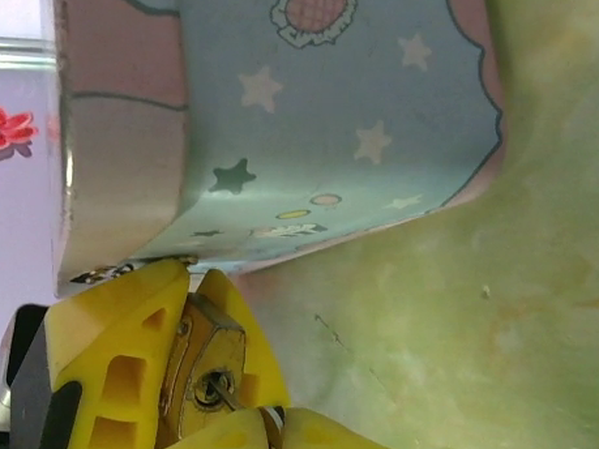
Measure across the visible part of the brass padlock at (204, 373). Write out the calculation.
Physical size ≈ 1.7 cm
Edge pixels: (166, 369), (242, 378)
Apparent size = √((242 − 166)² + (378 − 369)²) = 77 px
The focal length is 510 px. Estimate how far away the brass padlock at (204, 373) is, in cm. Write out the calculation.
Distance from the camera = focal length × physical size ÷ apparent size = 510 × 1.7 ÷ 77 = 11.3 cm
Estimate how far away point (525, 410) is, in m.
0.097
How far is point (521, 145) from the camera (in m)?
0.093
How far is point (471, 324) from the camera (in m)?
0.107
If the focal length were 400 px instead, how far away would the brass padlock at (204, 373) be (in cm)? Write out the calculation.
Distance from the camera = focal length × physical size ÷ apparent size = 400 × 1.7 ÷ 77 = 8.8 cm
